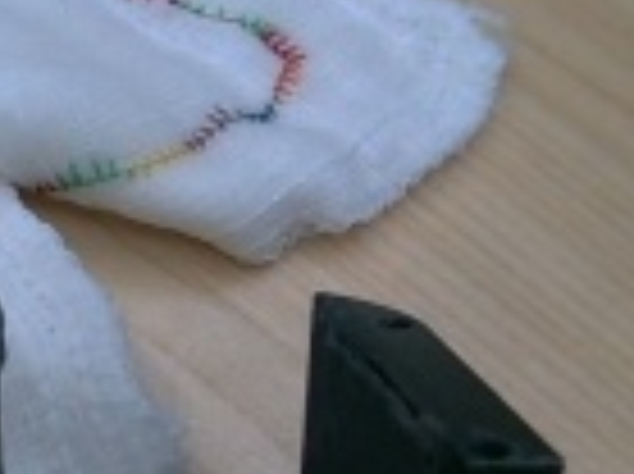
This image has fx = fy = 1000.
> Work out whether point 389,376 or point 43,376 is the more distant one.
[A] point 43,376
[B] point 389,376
[A]
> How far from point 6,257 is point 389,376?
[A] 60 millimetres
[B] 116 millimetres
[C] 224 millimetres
[A]
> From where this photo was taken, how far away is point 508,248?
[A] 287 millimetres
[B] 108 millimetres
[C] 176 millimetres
[C]
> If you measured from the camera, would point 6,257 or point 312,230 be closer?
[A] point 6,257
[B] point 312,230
[A]
